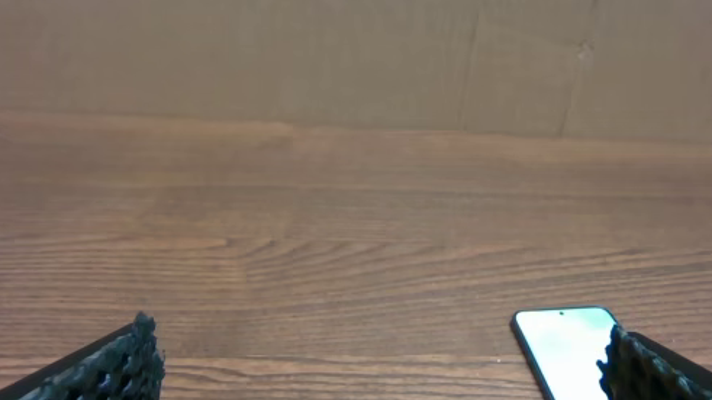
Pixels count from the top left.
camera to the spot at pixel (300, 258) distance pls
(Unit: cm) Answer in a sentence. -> From the viewpoint of this photo, the spot at pixel (300, 258) is 38.8 cm away.
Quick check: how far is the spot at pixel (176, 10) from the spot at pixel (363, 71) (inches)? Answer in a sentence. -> The segment joining the spot at pixel (176, 10) and the spot at pixel (363, 71) has a length of 9.1 in.
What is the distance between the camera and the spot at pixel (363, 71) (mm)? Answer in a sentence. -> Along the camera's viewing axis, the spot at pixel (363, 71) is 594 mm out.
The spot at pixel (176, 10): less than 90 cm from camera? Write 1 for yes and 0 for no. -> 1
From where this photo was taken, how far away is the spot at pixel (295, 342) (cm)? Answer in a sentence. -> From where the picture was taken, the spot at pixel (295, 342) is about 31.5 cm away.
